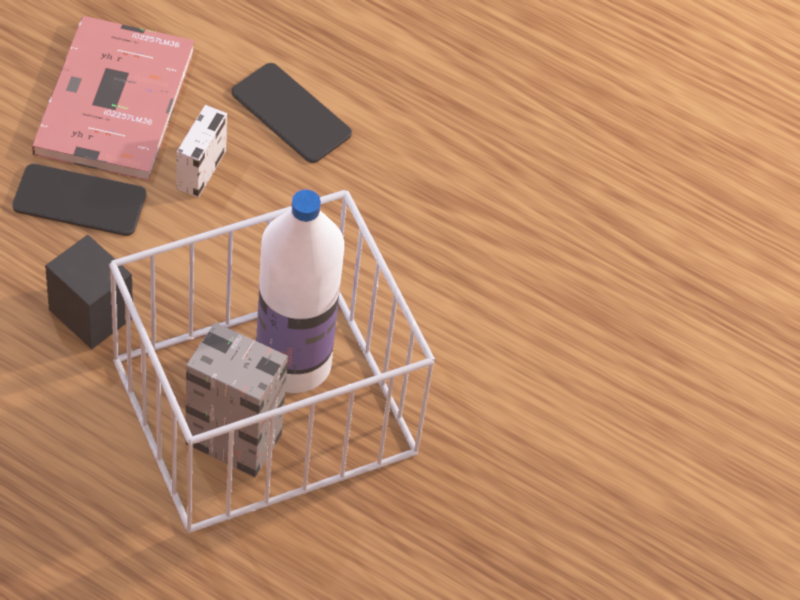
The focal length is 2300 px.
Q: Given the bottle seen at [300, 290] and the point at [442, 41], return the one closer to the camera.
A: The bottle seen at [300, 290] is the nearer one.
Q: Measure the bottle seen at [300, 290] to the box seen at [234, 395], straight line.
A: roughly 0.13 m
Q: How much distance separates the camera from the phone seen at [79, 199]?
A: It's 2.74 m away.
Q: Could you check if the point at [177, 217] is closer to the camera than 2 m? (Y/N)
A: N
